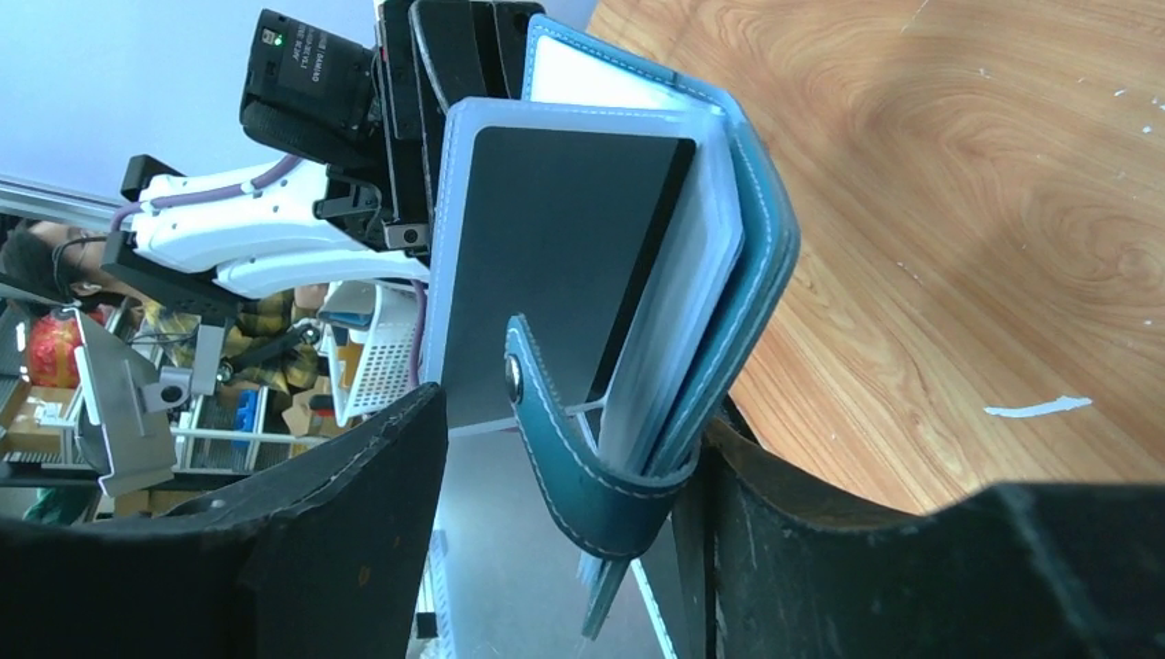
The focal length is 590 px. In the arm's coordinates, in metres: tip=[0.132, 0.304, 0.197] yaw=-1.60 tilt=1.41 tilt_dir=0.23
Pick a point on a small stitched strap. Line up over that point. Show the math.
Small stitched strap: at (609, 504)
Where the gripper would land: (553, 397)
Offset right in the picture ~ 0.045 m
Offset up in the picture ~ -0.031 m
Picture right, in the arm's axes = (cos(yaw), sin(yaw)) = (cos(-1.60), sin(-1.60)) = (-0.029, -1.000)
Picture up, in the arm's axes = (-sin(yaw), cos(yaw)) = (1.000, -0.029)
Move = offset right * picture right + offset up * picture up = 0.045 * (-0.029, -1.000) + (-0.031) * (1.000, -0.029) = (-0.032, -0.044) m
Goal = tip + move = (0.132, 0.304) + (-0.032, -0.044) = (0.100, 0.260) m
Length of the move = sqrt((-0.032)**2 + (-0.044)**2) = 0.054 m
Lined up already (within 0.02 m)? 0.054 >= 0.02, so no
